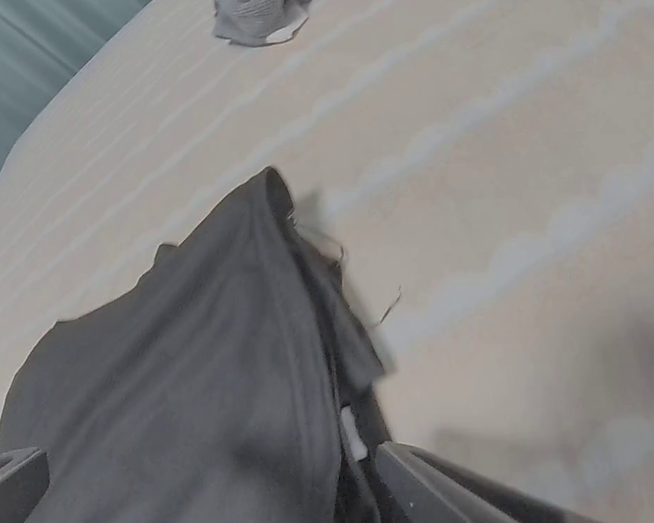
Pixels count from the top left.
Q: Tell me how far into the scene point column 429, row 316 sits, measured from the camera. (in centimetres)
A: approximately 15 centimeters
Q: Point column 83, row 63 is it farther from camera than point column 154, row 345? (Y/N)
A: Y
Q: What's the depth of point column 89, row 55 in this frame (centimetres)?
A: approximately 119 centimeters
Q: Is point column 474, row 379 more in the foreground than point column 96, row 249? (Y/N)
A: Y
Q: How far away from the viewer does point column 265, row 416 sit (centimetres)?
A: approximately 14 centimeters
